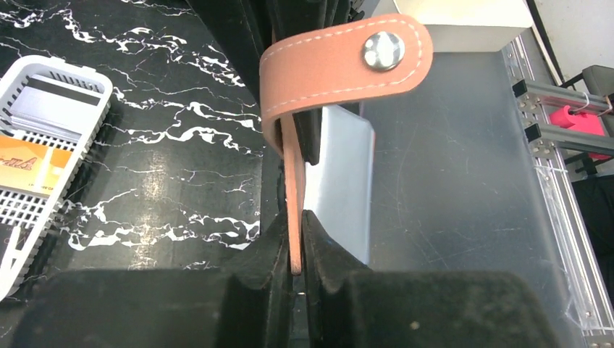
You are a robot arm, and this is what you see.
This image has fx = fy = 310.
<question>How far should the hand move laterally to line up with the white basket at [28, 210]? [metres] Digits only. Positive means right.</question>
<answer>-0.299</answer>
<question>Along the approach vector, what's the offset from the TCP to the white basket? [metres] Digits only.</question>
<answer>0.108</answer>
